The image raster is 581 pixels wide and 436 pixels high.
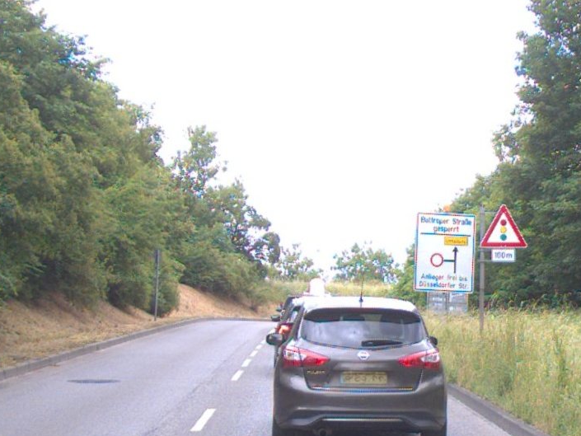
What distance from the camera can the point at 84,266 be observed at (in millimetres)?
43936

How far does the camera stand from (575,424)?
13.0 metres

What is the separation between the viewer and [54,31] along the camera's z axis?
41119 mm

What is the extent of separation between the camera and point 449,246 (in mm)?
35235

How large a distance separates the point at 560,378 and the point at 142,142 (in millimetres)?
38730

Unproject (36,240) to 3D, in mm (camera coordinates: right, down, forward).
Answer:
(-5620, 509, 30961)

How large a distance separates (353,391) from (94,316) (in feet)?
105

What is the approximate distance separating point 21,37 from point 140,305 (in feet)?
64.5

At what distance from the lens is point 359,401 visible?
41.9ft

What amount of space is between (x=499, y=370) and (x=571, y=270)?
26.3 m

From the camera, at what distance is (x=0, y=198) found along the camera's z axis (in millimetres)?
26576

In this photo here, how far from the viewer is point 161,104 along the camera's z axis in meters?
52.8

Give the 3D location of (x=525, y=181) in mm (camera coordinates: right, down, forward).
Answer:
(7837, -1199, 44195)

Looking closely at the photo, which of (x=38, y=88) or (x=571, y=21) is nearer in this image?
(x=38, y=88)

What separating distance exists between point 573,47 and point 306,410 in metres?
33.9

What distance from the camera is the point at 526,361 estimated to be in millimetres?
16901

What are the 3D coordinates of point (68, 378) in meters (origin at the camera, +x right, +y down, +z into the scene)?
(-3.78, 2.65, 23.58)

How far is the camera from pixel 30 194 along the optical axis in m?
28.4

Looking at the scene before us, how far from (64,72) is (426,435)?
25.7 metres
